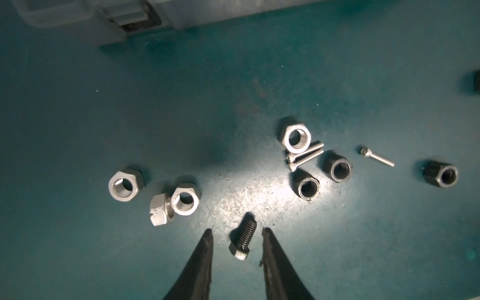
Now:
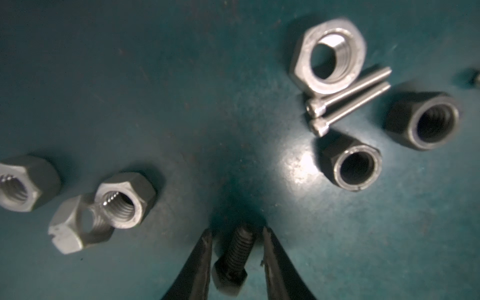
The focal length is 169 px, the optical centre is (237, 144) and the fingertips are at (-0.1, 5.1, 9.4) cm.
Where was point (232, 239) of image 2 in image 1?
[243, 226]
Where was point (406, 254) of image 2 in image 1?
[338, 243]
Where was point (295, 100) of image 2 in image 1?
[281, 152]
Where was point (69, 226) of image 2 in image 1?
[162, 209]
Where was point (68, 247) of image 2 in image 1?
[158, 222]
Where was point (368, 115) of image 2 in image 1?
[315, 163]
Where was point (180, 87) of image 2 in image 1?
[225, 141]
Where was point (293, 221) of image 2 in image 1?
[277, 216]
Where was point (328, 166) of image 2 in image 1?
[296, 186]
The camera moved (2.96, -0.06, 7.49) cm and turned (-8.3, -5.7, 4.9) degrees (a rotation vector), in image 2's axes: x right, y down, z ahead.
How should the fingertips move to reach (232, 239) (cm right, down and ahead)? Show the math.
Same point in image 1: (243, 226)
Lens distortion: small, but non-square pixels can throw off triangulation
Depth ≈ 9.1 cm
Right of the camera ≈ -0.2 cm
Down from the camera ≈ 4.8 cm
From the fingertips = (right, down, depth) − fingertips = (-0.2, 4.8, 9.1) − (-0.1, 5.1, 9.4) = (-0.1, -0.3, -0.3) cm
Between the fingers? yes
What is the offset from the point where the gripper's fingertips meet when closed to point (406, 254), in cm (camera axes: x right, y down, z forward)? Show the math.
Same point in image 1: (338, 243)
Lens distortion: small, but non-square pixels can throw off triangulation
Depth ≈ 9.7 cm
Right of the camera ≈ 9.7 cm
Down from the camera ≈ 5.9 cm
From the fingertips = (right, down, depth) − fingertips = (9.7, 5.9, 9.7) − (-0.1, 5.1, 9.4) = (9.8, 0.8, 0.3) cm
Between the fingers? no
